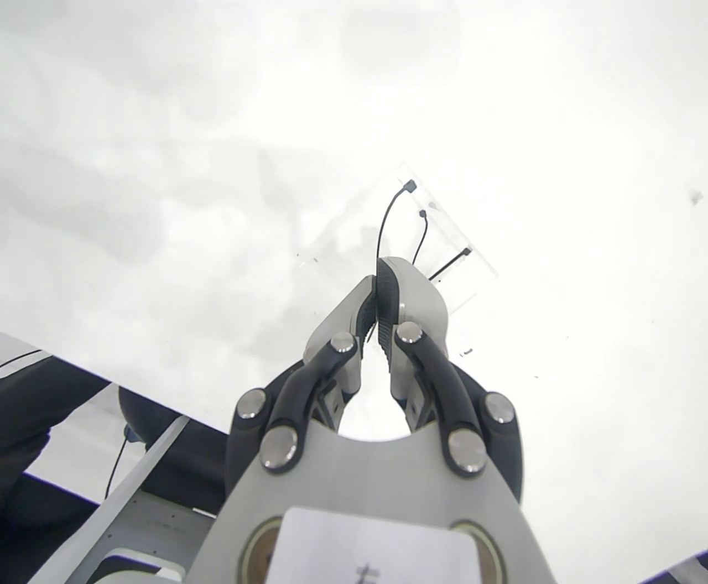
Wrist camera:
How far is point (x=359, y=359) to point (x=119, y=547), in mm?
705 mm.

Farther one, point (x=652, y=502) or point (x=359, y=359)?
Point (x=652, y=502).

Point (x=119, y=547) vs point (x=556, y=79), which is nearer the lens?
Point (x=556, y=79).

